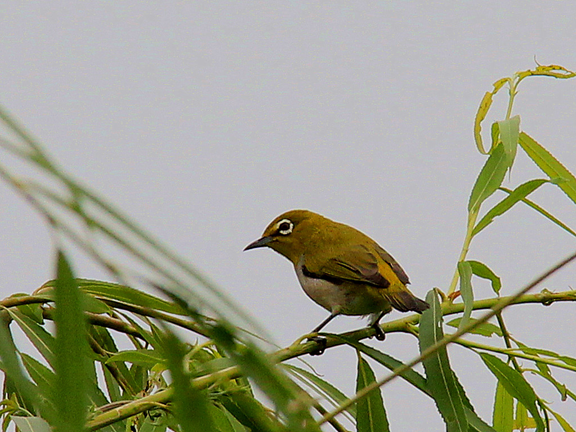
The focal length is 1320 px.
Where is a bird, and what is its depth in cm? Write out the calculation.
Location: (339, 268)
Edge pixels: (272, 222), (422, 311)
Span in pixels = sqrt((422 - 272)^2 + (311 - 222)^2) = 174 px
Real span ≈ 9.8 cm
Depth = focal length * real span / span in pixels = 1320 * 9.8 / 174 = 74.3 cm
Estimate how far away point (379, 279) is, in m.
0.69
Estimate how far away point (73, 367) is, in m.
0.33
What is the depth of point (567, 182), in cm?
58.1
